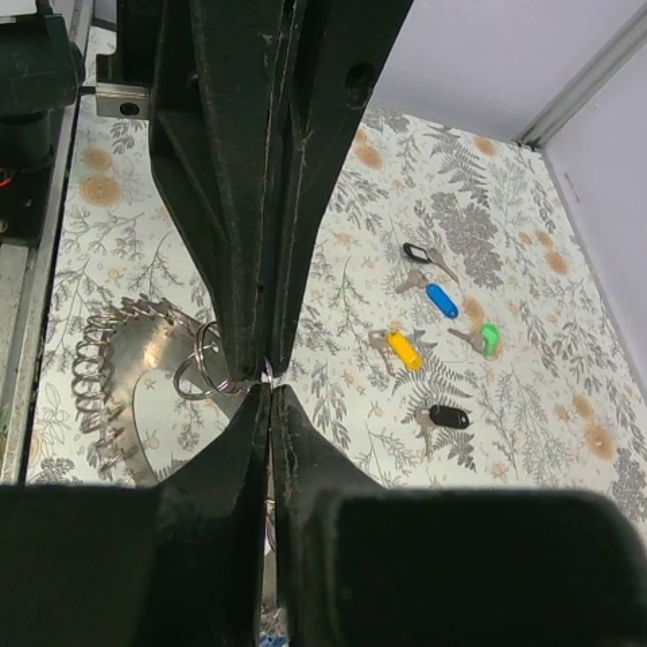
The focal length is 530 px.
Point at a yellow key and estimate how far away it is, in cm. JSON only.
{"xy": [398, 343], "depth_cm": 55.2}
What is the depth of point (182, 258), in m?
0.511
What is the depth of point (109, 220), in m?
0.501
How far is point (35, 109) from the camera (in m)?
0.405
